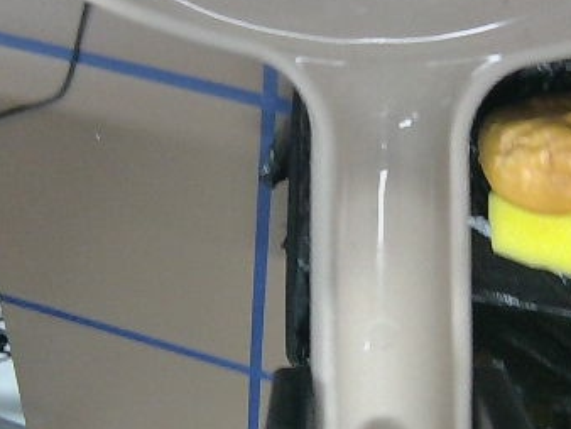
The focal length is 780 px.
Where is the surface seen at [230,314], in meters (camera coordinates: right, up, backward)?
(-0.040, -0.074, -0.578)

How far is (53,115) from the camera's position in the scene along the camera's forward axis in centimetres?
54.3

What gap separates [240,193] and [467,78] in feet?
1.231

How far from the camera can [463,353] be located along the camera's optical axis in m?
0.141

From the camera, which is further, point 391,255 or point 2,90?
point 2,90

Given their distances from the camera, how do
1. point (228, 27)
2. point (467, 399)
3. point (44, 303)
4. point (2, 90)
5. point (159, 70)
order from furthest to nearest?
point (44, 303) → point (2, 90) → point (159, 70) → point (228, 27) → point (467, 399)

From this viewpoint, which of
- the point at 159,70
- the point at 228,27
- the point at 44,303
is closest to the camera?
the point at 228,27

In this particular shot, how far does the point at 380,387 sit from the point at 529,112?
28.9cm

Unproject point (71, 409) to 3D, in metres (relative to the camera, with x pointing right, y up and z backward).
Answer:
(-0.189, -0.173, -0.699)

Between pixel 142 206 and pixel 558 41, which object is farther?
pixel 142 206

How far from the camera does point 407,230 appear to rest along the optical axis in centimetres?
14.6

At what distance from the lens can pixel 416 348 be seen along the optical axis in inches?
5.63

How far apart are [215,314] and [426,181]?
45.1 centimetres

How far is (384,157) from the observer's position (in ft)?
0.490

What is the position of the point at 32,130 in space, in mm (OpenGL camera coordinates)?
(-175, 58, -555)

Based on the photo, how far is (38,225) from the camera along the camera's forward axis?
1.964ft

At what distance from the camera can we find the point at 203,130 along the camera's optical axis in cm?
50.7

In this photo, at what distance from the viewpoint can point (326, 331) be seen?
0.473 feet

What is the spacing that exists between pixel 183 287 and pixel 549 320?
0.857ft

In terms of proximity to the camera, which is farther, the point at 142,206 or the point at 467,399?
the point at 142,206

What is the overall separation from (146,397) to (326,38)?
532 millimetres

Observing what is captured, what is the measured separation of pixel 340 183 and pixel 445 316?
32mm

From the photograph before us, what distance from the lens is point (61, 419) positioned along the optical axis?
2.335 ft
